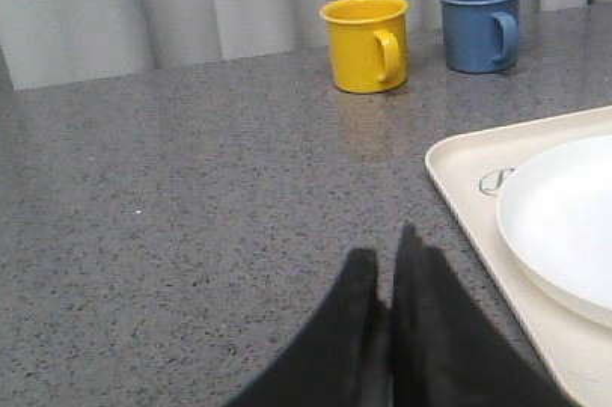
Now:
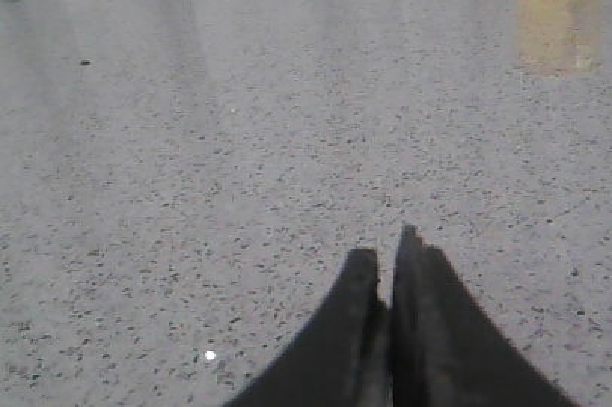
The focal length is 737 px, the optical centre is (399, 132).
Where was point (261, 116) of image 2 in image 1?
[109, 260]
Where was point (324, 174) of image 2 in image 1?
[175, 324]
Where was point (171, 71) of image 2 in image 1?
[11, 208]
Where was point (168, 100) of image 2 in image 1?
[13, 246]
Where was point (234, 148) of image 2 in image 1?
[87, 301]
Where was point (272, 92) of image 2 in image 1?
[117, 229]
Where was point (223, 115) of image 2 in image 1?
[72, 261]
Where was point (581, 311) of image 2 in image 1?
out of view
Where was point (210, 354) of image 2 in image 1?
out of view
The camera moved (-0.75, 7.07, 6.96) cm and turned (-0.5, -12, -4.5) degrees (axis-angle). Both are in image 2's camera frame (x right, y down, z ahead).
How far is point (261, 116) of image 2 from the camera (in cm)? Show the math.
In image 1: (109, 260)
Lens distortion: small
Without the rotation = (109, 260) rotated by (0.5, 12, 4.5) degrees = (268, 230)
Parallax in y = 230 - 116 = 114 px
Pixels from centre = 230 - 132 = 98 px
Depth = (focal length × move down - pixels from centre × move ahead) / parallax = (737 × 7.07 - 98 × 6.96) / 114 = (5210.59 - 682.08) / 114 = 4528.51 / 114 = 39.7 cm
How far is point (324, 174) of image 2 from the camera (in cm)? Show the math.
In image 1: (175, 324)
Lens distortion: small
Without the rotation = (175, 324) rotated by (0.5, 12, 4.5) degrees = (323, 298)
Parallax in y = 298 - 174 = 124 px
Pixels from centre = 298 - 132 = 166 px
Depth = (focal length × move down - pixels from centre × move ahead) / parallax = (737 × 7.07 - 166 × 6.96) / 124 = (5210.59 - 1155.36) / 124 = 4055.23 / 124 = 32.7 cm
